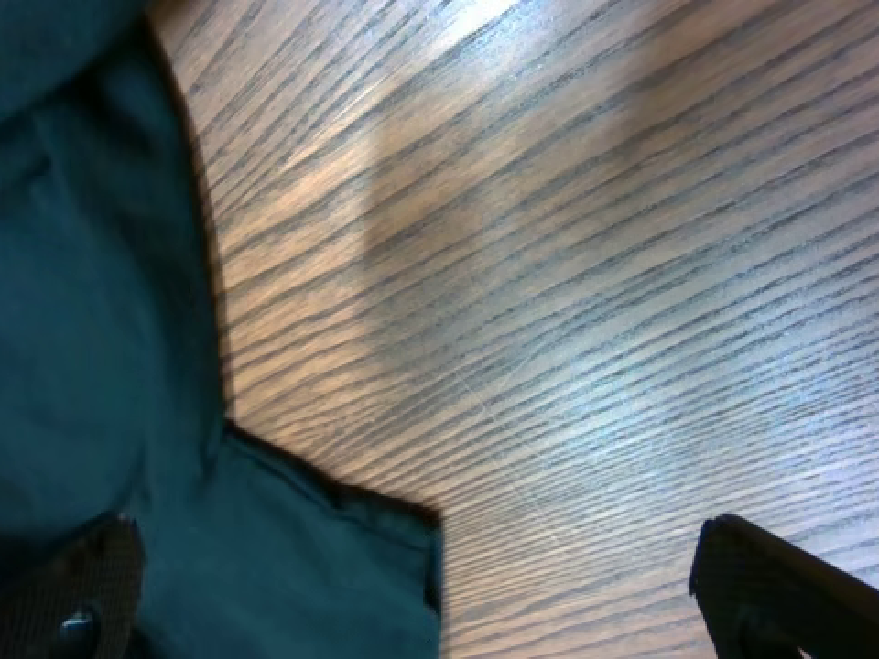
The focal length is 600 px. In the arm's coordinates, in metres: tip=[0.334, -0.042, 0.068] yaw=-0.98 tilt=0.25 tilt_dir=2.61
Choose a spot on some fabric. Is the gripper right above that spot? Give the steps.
Fabric: at (30, 405)
Going straight down, the gripper lands at: (484, 316)
Gap right in the image ≈ -0.157 m
Gap up in the image ≈ -0.053 m
Image right, in the arm's axes = (cos(yaw), sin(yaw)) = (cos(-0.98), sin(-0.98)) = (0.557, -0.830)
Image up, in the arm's axes = (-sin(yaw), cos(yaw)) = (0.830, 0.557)
Move = gap right × image right + gap up × image up = -0.157 × (0.557, -0.830) + (-0.053) × (0.830, 0.557) = (-0.131, 0.101) m
Goal = tip + move = (0.334, -0.042) + (-0.131, 0.101) = (0.203, 0.059) m
Distance to move = √((-0.131)² + 0.101²) = 0.165 m
Lined up (within 0.02 m)? 0.165 ≥ 0.02, so no
